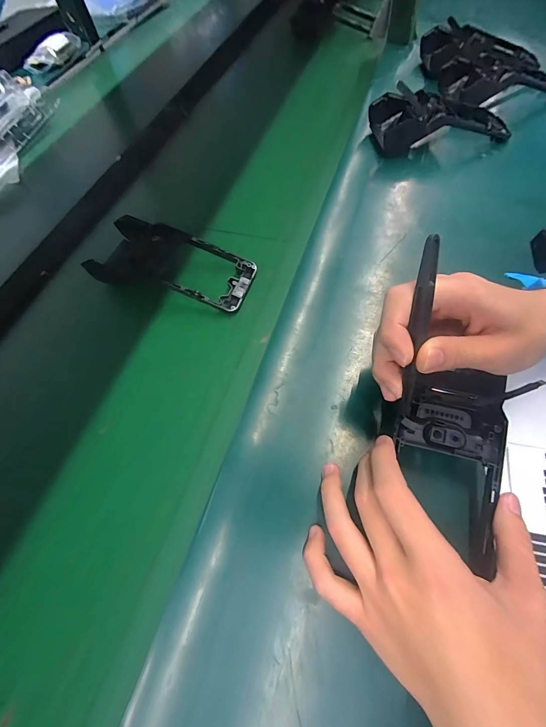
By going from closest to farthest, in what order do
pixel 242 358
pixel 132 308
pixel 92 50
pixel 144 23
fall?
pixel 242 358 → pixel 132 308 → pixel 92 50 → pixel 144 23

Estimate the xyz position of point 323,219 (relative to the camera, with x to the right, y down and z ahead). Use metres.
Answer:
(0.062, -0.176, 0.393)

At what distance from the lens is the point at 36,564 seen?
255mm

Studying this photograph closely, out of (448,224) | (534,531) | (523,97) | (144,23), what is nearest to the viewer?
(534,531)

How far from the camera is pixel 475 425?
233 mm

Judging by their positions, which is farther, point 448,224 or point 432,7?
point 432,7

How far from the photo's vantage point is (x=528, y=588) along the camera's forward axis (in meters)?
0.178

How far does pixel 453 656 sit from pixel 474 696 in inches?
0.61

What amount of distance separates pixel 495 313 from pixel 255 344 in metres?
0.199

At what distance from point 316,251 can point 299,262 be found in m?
0.024

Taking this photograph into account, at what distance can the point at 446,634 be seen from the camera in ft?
0.532

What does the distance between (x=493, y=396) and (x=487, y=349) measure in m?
0.053

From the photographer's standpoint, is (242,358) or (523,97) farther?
(523,97)

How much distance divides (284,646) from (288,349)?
219mm

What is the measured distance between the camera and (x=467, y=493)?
25.0 centimetres

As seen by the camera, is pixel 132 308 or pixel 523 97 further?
pixel 523 97

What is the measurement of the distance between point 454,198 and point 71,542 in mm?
544

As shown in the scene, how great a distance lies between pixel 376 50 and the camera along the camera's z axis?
60.8 centimetres

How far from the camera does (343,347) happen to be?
11.93 inches

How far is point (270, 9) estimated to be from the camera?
0.781 metres

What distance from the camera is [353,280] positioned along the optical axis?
34.1 cm

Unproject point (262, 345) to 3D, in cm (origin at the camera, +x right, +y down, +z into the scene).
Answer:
(-1.1, -1.8, 32.0)

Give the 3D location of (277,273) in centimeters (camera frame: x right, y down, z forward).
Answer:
(0.5, -10.1, 35.9)
